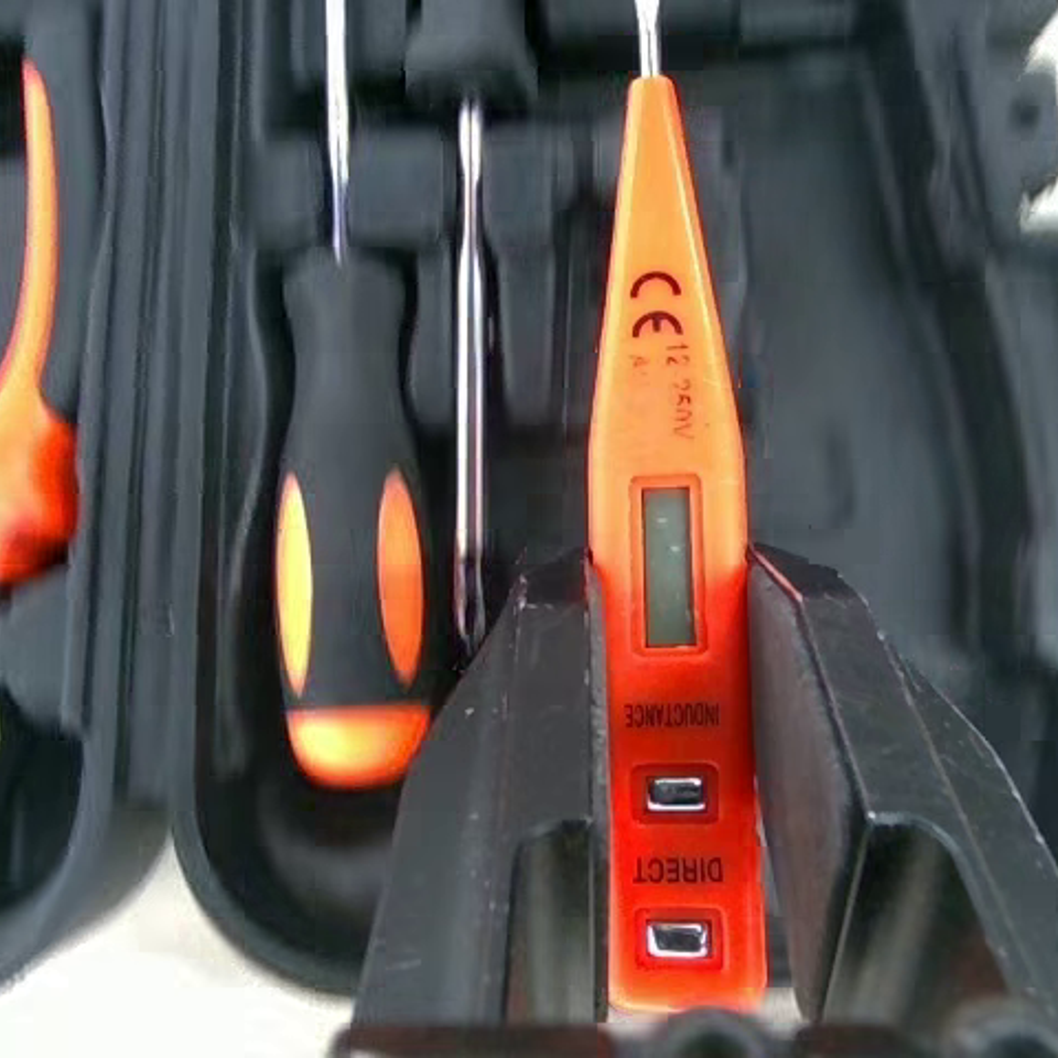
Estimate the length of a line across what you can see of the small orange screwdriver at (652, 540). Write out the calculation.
Physical size ~ 1.6 cm
Edges: (590, 543), (746, 536)
Apparent size = sqrt((746 - 590)**2 + (543 - 536)**2) = 156 px
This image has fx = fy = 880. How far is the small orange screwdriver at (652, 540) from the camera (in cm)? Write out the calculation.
Distance = focal length * physical size / apparent size = 880 * 1.6 / 156 = 9.0 cm
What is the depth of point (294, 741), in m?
0.125
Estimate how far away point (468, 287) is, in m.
0.140
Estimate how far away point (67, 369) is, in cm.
13.7
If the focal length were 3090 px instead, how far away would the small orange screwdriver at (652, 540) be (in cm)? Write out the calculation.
Distance = focal length * physical size / apparent size = 3090 * 1.6 / 156 = 31.7 cm
